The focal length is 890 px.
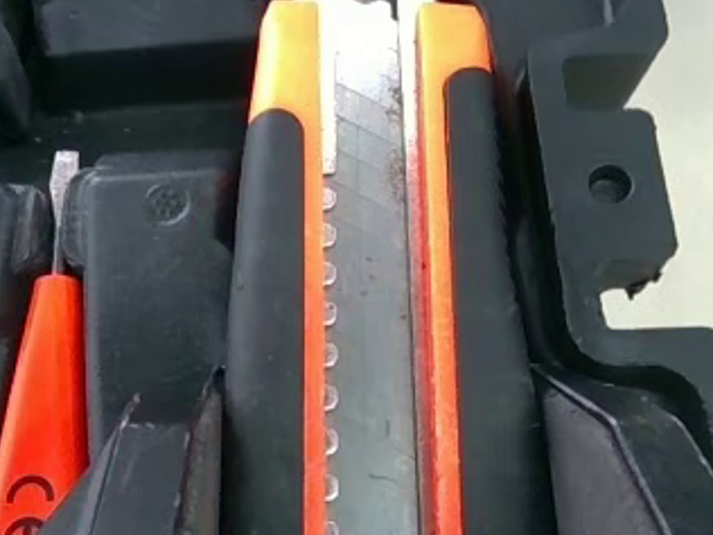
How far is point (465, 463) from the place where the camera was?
8.6 centimetres

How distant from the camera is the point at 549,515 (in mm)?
84

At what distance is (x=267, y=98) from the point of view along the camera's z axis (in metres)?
0.10

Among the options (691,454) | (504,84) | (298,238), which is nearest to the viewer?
(691,454)

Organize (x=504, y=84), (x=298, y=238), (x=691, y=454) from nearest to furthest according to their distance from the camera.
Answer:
(x=691, y=454)
(x=298, y=238)
(x=504, y=84)

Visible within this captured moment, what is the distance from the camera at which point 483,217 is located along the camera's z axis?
9.6 centimetres

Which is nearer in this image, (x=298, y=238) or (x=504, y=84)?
(x=298, y=238)

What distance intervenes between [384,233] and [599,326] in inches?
1.03

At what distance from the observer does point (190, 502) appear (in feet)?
0.23

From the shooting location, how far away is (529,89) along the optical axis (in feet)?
0.37

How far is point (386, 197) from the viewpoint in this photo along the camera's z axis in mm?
100

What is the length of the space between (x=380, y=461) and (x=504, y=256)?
0.083 ft

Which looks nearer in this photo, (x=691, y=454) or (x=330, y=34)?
(x=691, y=454)

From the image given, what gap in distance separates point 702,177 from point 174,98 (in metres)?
0.08

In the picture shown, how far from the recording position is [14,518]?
0.10 m

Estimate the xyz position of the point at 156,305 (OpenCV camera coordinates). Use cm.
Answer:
(-2.4, 0.5, 10.7)

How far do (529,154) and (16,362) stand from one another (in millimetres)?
68

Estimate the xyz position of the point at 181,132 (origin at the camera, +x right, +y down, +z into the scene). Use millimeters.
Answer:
(-25, -19, 130)

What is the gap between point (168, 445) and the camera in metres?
0.07

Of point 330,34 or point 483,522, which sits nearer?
point 483,522

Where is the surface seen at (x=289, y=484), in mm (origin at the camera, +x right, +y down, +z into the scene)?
(-6, 21, 83)

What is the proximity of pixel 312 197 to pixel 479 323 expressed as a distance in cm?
2.2
